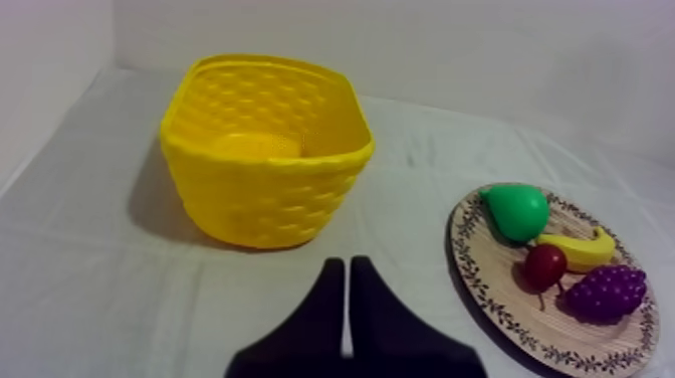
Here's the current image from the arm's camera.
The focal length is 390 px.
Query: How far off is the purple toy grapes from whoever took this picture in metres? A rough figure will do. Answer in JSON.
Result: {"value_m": 0.34}
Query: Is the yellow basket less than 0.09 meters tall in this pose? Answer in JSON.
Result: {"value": false}
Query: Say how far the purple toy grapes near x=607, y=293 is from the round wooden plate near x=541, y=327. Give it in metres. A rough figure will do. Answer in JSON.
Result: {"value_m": 0.09}
